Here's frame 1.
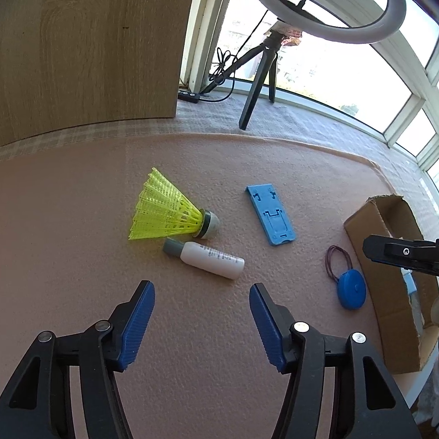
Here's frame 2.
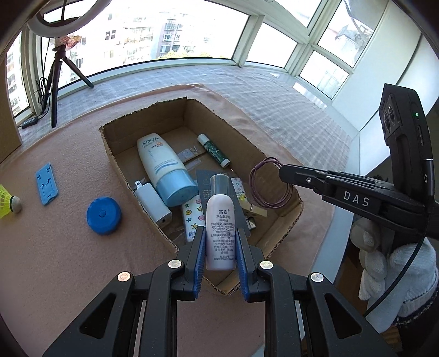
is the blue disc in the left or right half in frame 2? left
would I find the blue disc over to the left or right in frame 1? right
